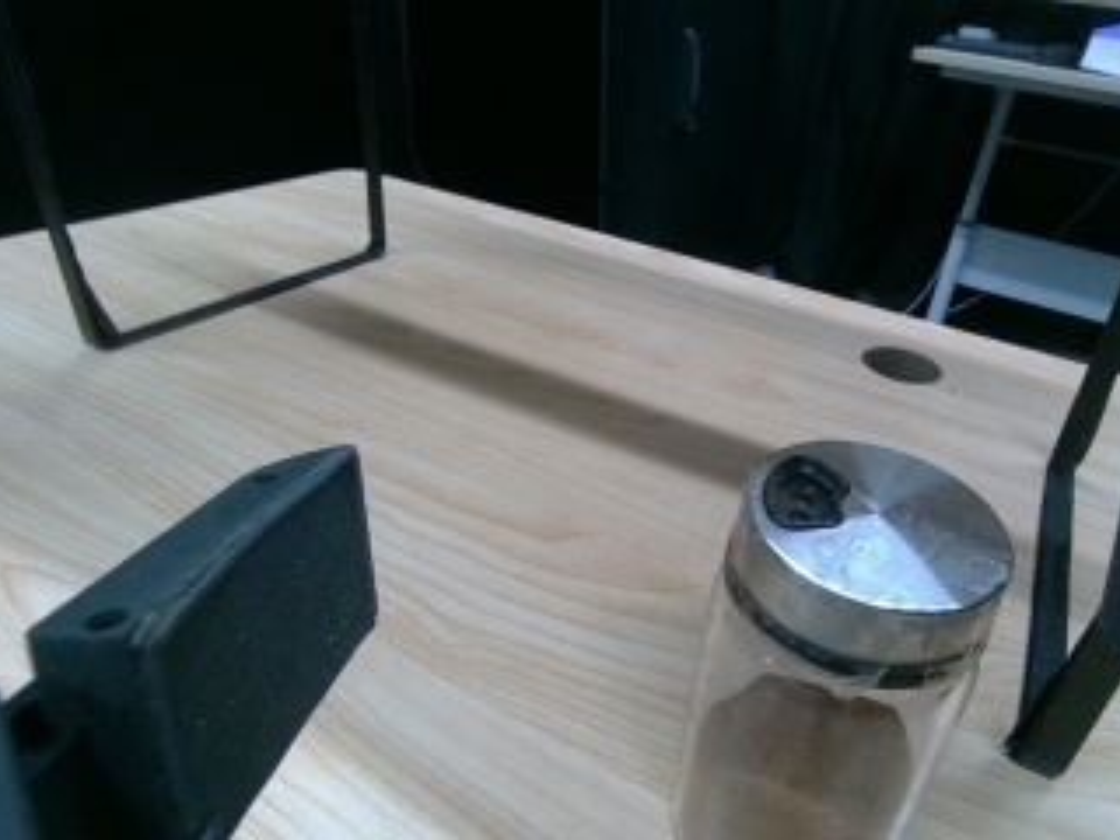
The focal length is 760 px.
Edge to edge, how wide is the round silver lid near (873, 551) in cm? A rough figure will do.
5
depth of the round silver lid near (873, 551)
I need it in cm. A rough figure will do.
14
